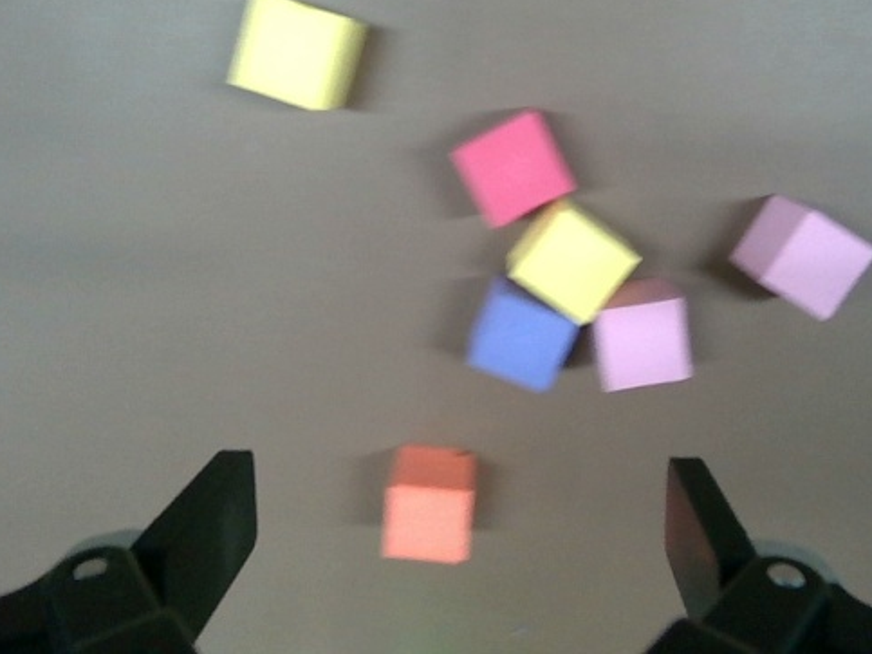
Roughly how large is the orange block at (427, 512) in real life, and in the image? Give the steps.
True span ≈ 8.7 cm
Edge pixels: (423, 561), (434, 446)
Span in the image = √((434 - 423)² + (561 - 446)²) = 116 px
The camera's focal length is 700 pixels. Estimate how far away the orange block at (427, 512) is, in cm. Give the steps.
Distance from the camera = focal length · true span / span in the image = 700 · 8.7 / 116 = 52.5 cm
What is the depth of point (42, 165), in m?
0.524
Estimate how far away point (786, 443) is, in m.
0.589
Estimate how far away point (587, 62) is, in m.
0.517
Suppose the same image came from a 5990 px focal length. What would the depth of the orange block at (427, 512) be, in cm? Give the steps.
Distance from the camera = focal length · true span / span in the image = 5990 · 8.7 / 116 = 449.2 cm
